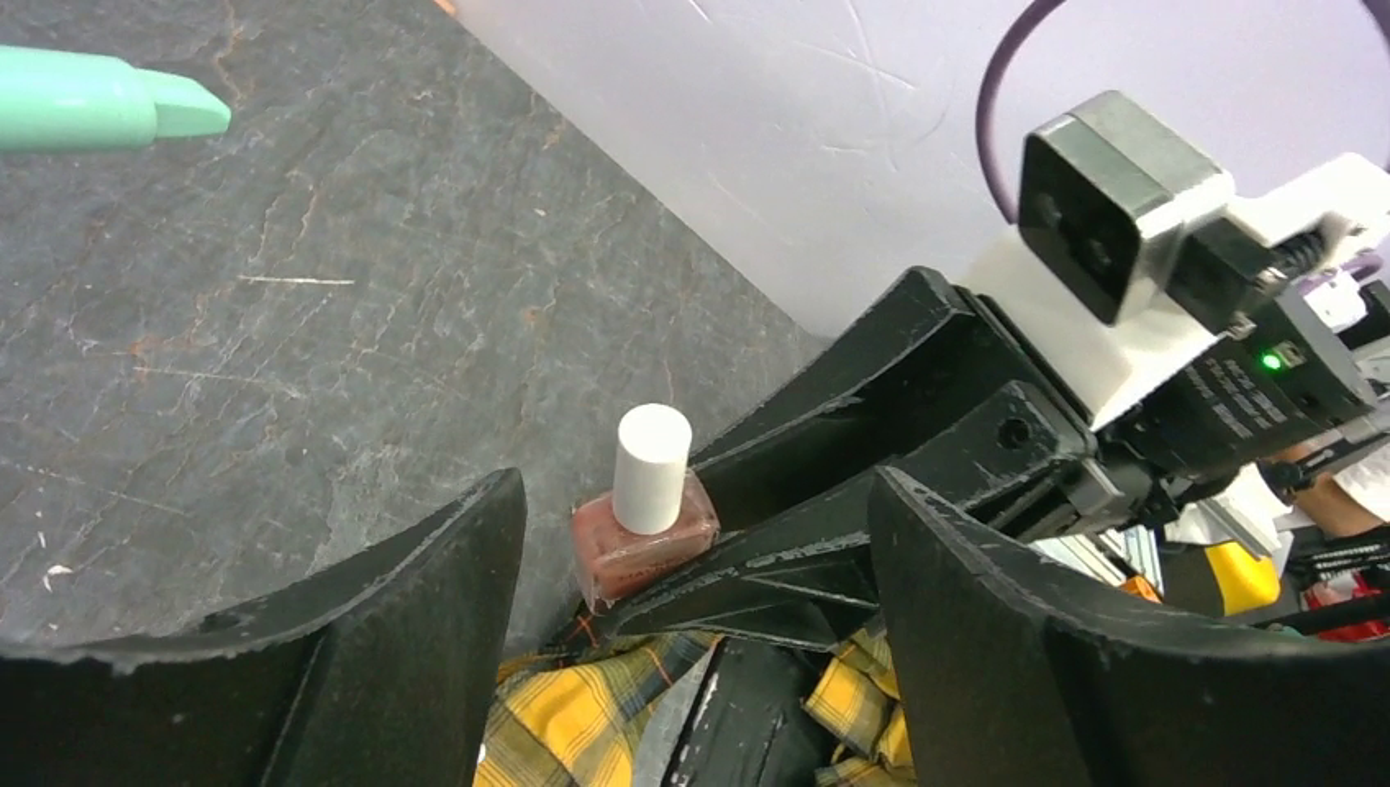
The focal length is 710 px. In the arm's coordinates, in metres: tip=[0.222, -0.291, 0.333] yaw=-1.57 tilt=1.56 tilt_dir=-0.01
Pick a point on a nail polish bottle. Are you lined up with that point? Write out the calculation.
Nail polish bottle: pixel (645, 525)
Spot straight below the gripper: (655, 519)
Error right in the picture ≈ 0.001 m
Error up in the picture ≈ 0.001 m
Picture right, in the arm's axes = (cos(yaw), sin(yaw)) = (cos(-1.57), sin(-1.57)) = (0.001, -1.000)
Picture up, in the arm's axes = (-sin(yaw), cos(yaw)) = (1.000, 0.001)
Move = error right × picture right + error up × picture up = 0.001 × (0.001, -1.000) + 0.001 × (1.000, 0.001) = (0.001, -0.001) m
Target = tip + move = (0.222, -0.291) + (0.001, -0.001) = (0.223, -0.292) m
Length of the move = √(0.001² + (-0.001)²) = 0.001 m
Lined up (within 0.02 m)? 0.001 < 0.02, so yes
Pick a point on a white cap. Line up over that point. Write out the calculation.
White cap: pixel (653, 427)
Spot straight below the gripper: (655, 519)
Error right in the picture ≈ -0.011 m
Error up in the picture ≈ 0.010 m
Picture right, in the arm's axes = (cos(yaw), sin(yaw)) = (cos(-1.57), sin(-1.57)) = (0.001, -1.000)
Picture up, in the arm's axes = (-sin(yaw), cos(yaw)) = (1.000, 0.001)
Move = error right × picture right + error up × picture up = -0.011 × (0.001, -1.000) + 0.010 × (1.000, 0.001) = (0.010, 0.011) m
Target = tip + move = (0.222, -0.291) + (0.010, 0.011) = (0.232, -0.280) m
Length of the move = √(0.010² + 0.011²) = 0.015 m
Lined up to begin with (within 0.02 m)? 0.015 < 0.02, so yes
